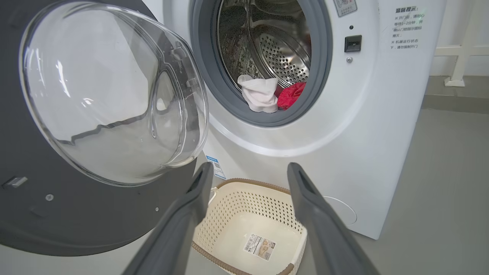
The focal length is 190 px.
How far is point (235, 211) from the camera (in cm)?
64.1
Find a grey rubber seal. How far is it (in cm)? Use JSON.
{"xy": [223, 89], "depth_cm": 53.1}
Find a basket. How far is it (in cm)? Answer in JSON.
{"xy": [250, 235], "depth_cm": 58.4}
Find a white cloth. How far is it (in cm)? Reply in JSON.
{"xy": [258, 88], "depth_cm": 51.1}
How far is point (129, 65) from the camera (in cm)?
27.2
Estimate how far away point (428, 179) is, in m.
0.577
